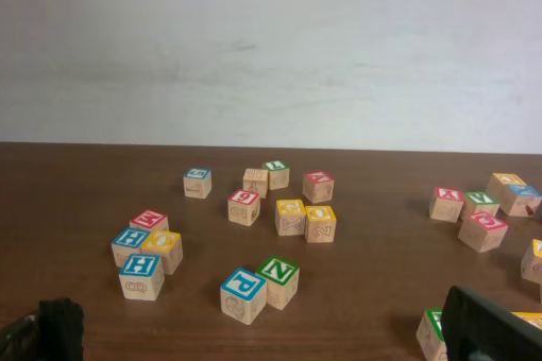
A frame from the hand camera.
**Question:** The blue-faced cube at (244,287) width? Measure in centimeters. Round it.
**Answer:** It measures about 4 cm.

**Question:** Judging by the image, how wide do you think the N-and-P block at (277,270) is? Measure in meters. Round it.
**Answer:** Probably around 0.04 m.

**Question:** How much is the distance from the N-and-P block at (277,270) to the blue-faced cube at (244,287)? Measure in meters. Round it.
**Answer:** I get 0.04 m.

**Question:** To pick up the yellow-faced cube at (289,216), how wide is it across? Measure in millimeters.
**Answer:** My estimate is 33 mm.

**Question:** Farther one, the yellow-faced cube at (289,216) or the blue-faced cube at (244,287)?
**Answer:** Probably the yellow-faced cube.

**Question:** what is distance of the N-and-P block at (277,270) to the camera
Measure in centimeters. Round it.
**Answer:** That's 31 cm.

